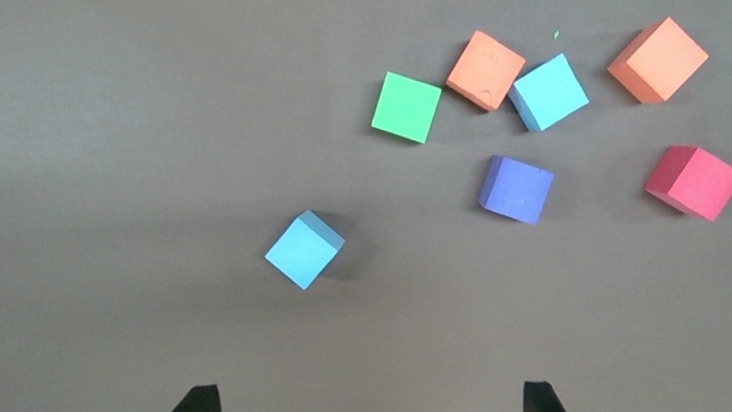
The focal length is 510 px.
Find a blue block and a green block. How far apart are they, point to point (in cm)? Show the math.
Blue block: at (307, 247), depth ~ 55.9 cm
Green block: at (408, 103), depth ~ 54.1 cm
Offset across the image ~ 18.7 cm
Depth offset = 55.9 - 54.1 = 1.8 cm
Total distance = sqrt(offset across the image**2 + depth offset**2) = sqrt(18.7**2 + 1.8**2) = 18.8 cm
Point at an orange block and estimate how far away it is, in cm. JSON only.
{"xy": [661, 58], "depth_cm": 52.9}
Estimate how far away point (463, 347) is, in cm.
64.2
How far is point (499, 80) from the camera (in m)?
0.541
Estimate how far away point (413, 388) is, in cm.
65.1
